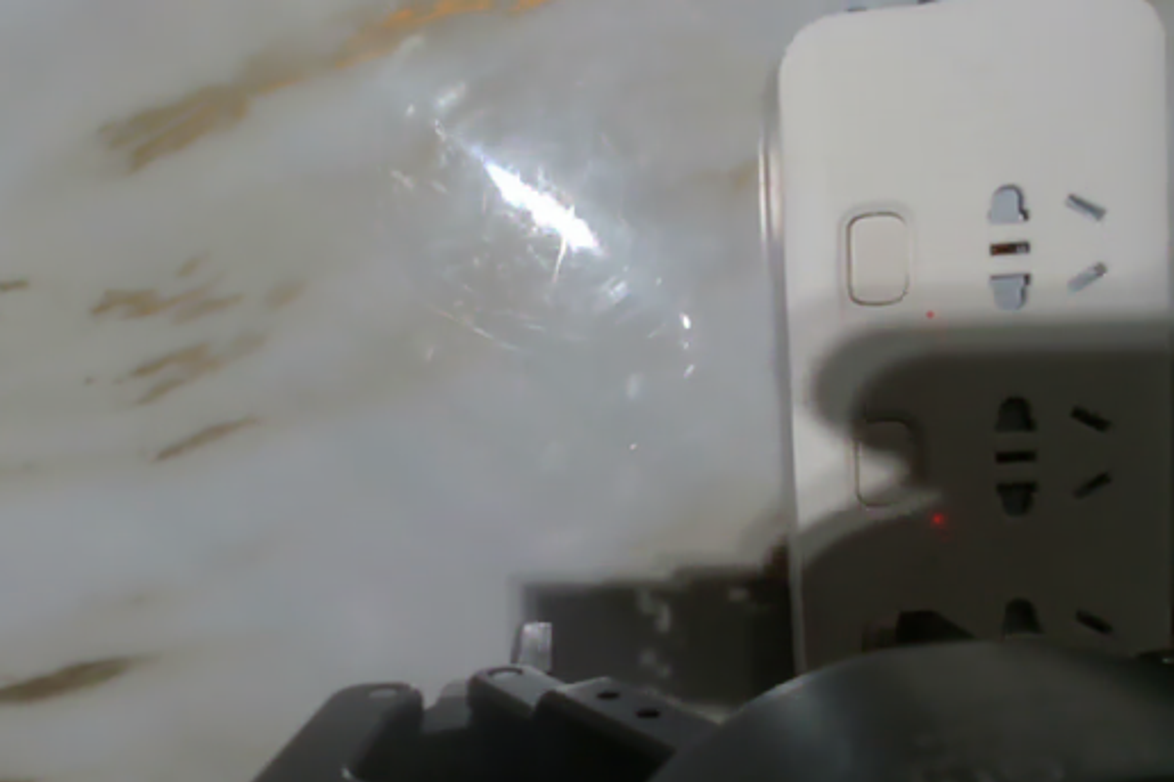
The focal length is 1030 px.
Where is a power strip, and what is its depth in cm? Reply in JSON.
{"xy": [965, 149], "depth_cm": 20.9}
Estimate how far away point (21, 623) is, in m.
0.272
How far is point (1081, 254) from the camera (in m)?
0.209
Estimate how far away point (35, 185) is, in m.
0.259
